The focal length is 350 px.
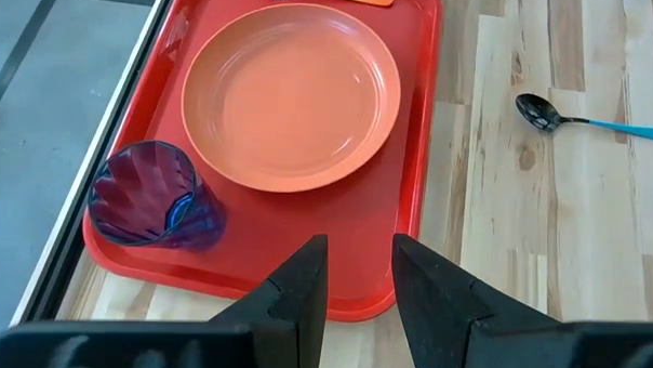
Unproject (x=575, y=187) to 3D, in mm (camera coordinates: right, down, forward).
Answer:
(278, 4, 382)

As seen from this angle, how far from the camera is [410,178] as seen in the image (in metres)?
0.385

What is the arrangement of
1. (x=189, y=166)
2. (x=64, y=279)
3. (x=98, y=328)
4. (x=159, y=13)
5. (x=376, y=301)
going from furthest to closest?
(x=159, y=13) > (x=64, y=279) > (x=376, y=301) > (x=189, y=166) > (x=98, y=328)

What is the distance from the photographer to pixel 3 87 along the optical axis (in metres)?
1.558

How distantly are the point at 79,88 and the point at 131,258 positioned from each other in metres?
1.524

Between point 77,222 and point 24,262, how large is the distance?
47.42 inches

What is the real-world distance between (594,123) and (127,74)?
0.580 meters

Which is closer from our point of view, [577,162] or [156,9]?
[577,162]

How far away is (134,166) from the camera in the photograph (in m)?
0.312

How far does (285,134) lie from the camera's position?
415mm

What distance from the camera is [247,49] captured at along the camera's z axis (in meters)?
0.451

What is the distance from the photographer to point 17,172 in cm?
139.3

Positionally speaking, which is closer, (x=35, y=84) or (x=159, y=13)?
(x=159, y=13)

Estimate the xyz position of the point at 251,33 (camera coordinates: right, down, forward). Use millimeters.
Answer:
(-95, -192, 449)

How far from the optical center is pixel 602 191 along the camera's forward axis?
14.90 inches

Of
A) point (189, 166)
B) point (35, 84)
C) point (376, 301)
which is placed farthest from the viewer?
point (35, 84)

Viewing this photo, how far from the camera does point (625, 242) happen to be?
1.175 feet

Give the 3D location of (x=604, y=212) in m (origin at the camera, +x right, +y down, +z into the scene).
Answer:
(0.302, 0.031, 0.370)

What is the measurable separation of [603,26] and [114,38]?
1.843m

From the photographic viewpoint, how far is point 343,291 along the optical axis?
0.356 m

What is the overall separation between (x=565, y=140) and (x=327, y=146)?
27.9cm

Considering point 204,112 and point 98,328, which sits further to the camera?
point 204,112

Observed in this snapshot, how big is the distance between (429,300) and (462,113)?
1.280 ft
